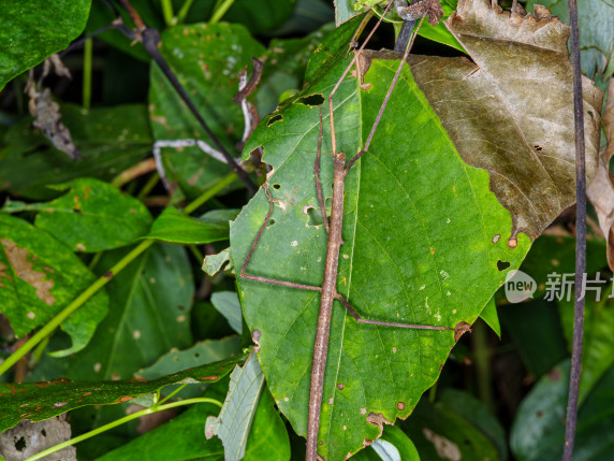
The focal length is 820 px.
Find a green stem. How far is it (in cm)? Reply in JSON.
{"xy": [113, 426], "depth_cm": 19.3}
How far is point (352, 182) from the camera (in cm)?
19.7
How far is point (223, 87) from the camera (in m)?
0.256
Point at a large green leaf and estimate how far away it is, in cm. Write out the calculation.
Position in the image: (369, 254)
Endpoints: (344, 460), (385, 60)
Size in pixels = √((385 − 344)² + (460 − 60)²) = 402 px
Physical size ≈ 9.4 cm
Distance from the camera = focal length × physical size ÷ size in pixels = 820 × 9.4 ÷ 402 = 19.2 cm
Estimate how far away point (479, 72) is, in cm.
19.0
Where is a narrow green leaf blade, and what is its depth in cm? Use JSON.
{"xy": [44, 400], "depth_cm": 18.4}
